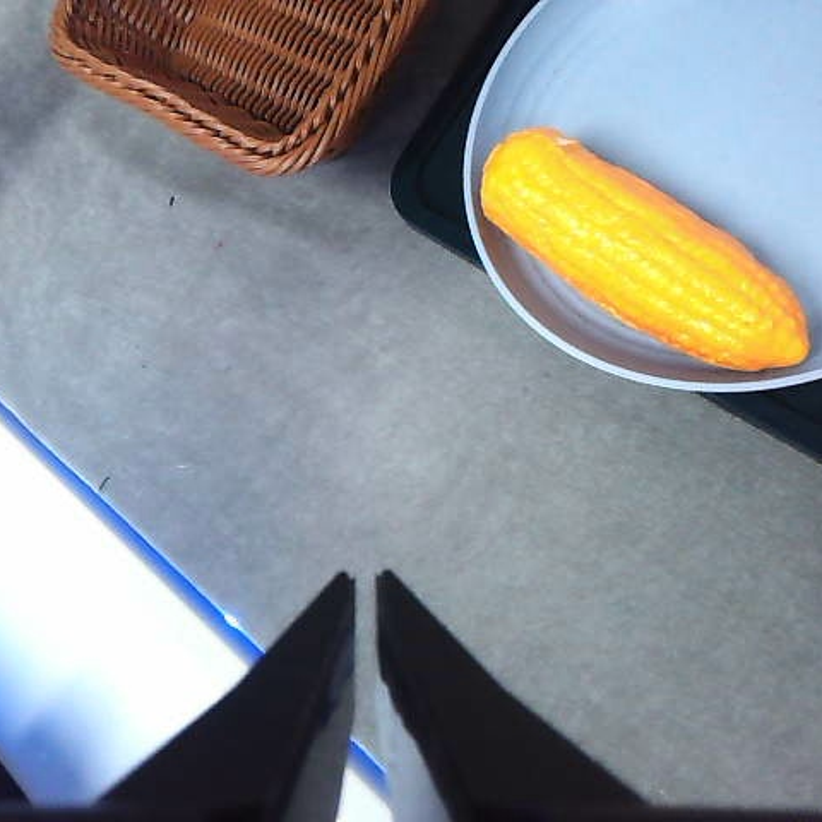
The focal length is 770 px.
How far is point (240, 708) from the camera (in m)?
0.080
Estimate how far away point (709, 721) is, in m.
0.281
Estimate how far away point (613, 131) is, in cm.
33.2
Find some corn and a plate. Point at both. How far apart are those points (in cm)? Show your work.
Corn: pixel (673, 274), depth ≈ 27.0 cm
Plate: pixel (749, 107), depth ≈ 31.1 cm
Difference across the image ≈ 8.8 cm
Depth difference = 31.1 - 27.0 = 4.1 cm
Straight-line distance = √(difference across the image² + depth difference²) = √(8.8² + 4.1²) = 9.7 cm
